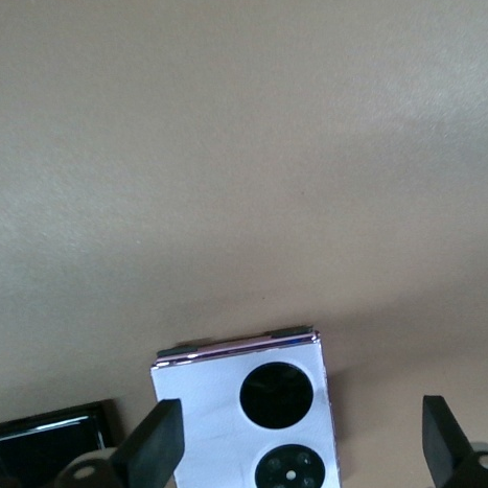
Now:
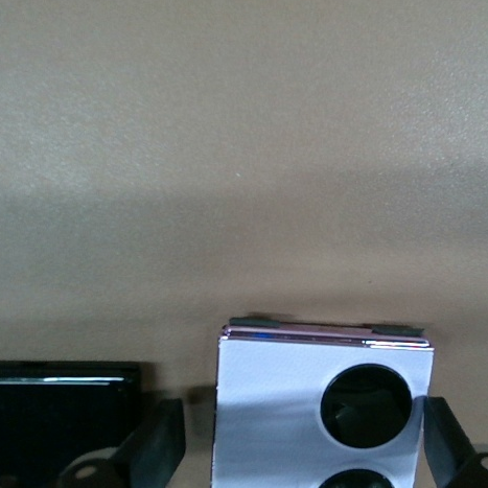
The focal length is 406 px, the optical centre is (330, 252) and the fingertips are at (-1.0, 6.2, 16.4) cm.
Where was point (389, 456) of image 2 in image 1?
[306, 430]
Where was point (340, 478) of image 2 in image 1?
[272, 454]
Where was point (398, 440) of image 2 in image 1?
[309, 416]
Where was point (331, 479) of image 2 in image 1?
[265, 456]
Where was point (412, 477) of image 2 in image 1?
[331, 443]
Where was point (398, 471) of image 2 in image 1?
[318, 441]
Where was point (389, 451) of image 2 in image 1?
[305, 426]
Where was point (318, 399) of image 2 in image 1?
[237, 398]
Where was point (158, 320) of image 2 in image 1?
[107, 365]
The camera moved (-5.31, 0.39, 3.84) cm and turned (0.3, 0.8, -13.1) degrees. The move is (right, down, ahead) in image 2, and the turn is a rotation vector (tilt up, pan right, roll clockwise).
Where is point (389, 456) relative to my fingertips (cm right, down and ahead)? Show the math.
In image 1: (306, 430)
Lens distortion: small
Corrected for the turn = (306, 430) rotated by (-0.3, -0.8, 13.1) degrees = (260, 422)
Shift in x = 260 - 389 = -129 px
Pixels from centre = 260 - 330 = -70 px
Depth = (focal length × move right - pixels from centre × move ahead) / shift = (406 × (-5.31) - (-70) × 3.84) / (-129) = (-2155.86 - (-268.8)) / (-129) = -1887.06 / (-129) = 14.6 cm
Right of the camera = (x - centre x) × depth / focal length = (389 - 330) × 14.6 / 406 = 2.1 cm
Down from the camera = (y - centre y) × depth / focal length = (456 - 252) × 14.6 / 406 = 7.3 cm
Offset = (right, down, depth) - fingertips = (2.1, 7.3, 14.6) - (-1.0, 6.2, 16.4) = (3.1, 1.1, -1.8) cm
If I closed now, would that point be between the fingertips? maybe
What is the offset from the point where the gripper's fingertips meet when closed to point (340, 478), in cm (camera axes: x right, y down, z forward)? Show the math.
In image 1: (272, 454)
Lens distortion: small
Corrected for the turn = (272, 454) rotated by (-0.3, -0.8, 13.1) degrees = (221, 438)
Shift in x = 221 - 340 = -119 px
Pixels from centre = 221 - 330 = -109 px
Depth = (focal length × move right - pixels from centre × move ahead) / shift = (406 × (-5.31) - (-109) × 3.84) / (-119) = (-2155.86 - (-418.56)) / (-119) = -1737.3 / (-119) = 14.6 cm
Right of the camera = (x - centre x) × depth / focal length = (340 - 330) × 14.6 / 406 = 0.4 cm
Down from the camera = (y - centre y) × depth / focal length = (478 - 252) × 14.6 / 406 = 8.1 cm
Offset = (right, down, depth) - fingertips = (0.4, 8.1, 14.6) - (-1.0, 6.2, 16.4) = (1.4, 1.9, -1.8) cm
If I closed now, would that point be between the fingertips? no
